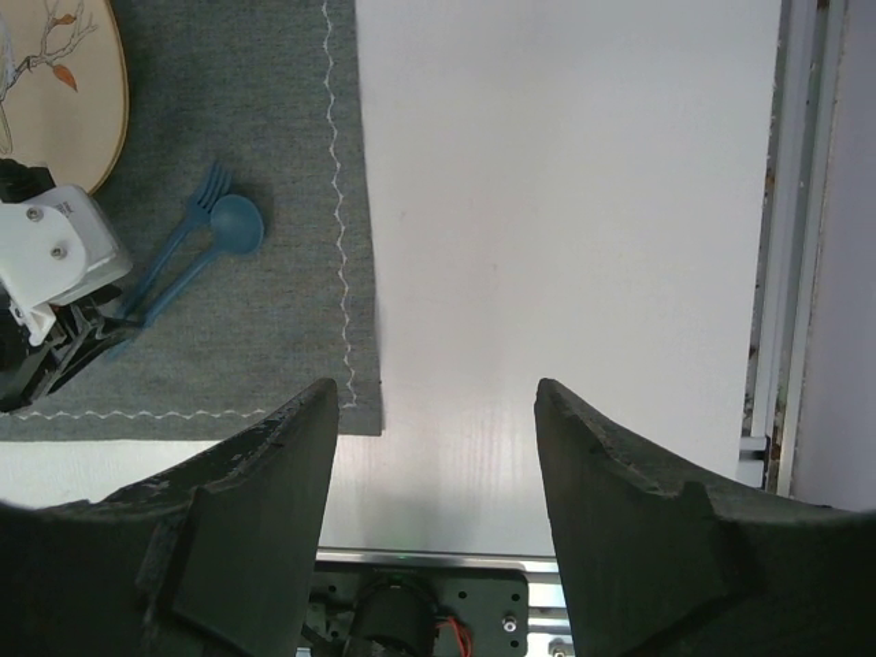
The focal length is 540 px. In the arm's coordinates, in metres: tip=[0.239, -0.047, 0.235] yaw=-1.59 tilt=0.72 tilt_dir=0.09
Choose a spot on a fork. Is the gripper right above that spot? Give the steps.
Fork: pixel (214, 185)
Going straight down, the gripper lands at: (470, 295)
Gap right in the picture ≈ -0.180 m
Gap up in the picture ≈ 0.077 m
Picture right, in the arm's axes = (cos(yaw), sin(yaw)) = (cos(-1.59), sin(-1.59)) = (-0.019, -1.000)
Picture up, in the arm's axes = (-sin(yaw), cos(yaw)) = (1.000, -0.019)
Move = gap right * picture right + gap up * picture up = -0.180 * (-0.019, -1.000) + 0.077 * (1.000, -0.019) = (0.080, 0.179) m
New position = tip + move = (0.239, -0.047) + (0.080, 0.179) = (0.319, 0.132) m
Distance to move = sqrt(0.080^2 + 0.179^2) = 0.196 m
Lined up (within 0.02 m)? 0.196 >= 0.02, so no
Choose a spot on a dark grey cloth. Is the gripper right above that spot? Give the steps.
Dark grey cloth: pixel (244, 85)
Going straight down, the gripper lands at: (470, 295)
Gap right in the picture ≈ -0.155 m
Gap up in the picture ≈ 0.143 m
Picture right, in the arm's axes = (cos(yaw), sin(yaw)) = (cos(-1.59), sin(-1.59)) = (-0.019, -1.000)
Picture up, in the arm's axes = (-sin(yaw), cos(yaw)) = (1.000, -0.019)
Move = gap right * picture right + gap up * picture up = -0.155 * (-0.019, -1.000) + 0.143 * (1.000, -0.019) = (0.146, 0.152) m
New position = tip + move = (0.239, -0.047) + (0.146, 0.152) = (0.385, 0.105) m
Distance to move = sqrt(0.146^2 + 0.152^2) = 0.211 m
Lined up (within 0.02 m)? 0.211 >= 0.02, so no
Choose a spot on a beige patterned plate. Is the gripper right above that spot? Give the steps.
Beige patterned plate: pixel (62, 62)
Going straight down, the gripper lands at: (470, 295)
Gap right in the picture ≈ -0.276 m
Gap up in the picture ≈ 0.158 m
Picture right, in the arm's axes = (cos(yaw), sin(yaw)) = (cos(-1.59), sin(-1.59)) = (-0.019, -1.000)
Picture up, in the arm's axes = (-sin(yaw), cos(yaw)) = (1.000, -0.019)
Move = gap right * picture right + gap up * picture up = -0.276 * (-0.019, -1.000) + 0.158 * (1.000, -0.019) = (0.163, 0.273) m
New position = tip + move = (0.239, -0.047) + (0.163, 0.273) = (0.402, 0.226) m
Distance to move = sqrt(0.163^2 + 0.273^2) = 0.318 m
Lined up (within 0.02 m)? 0.318 >= 0.02, so no
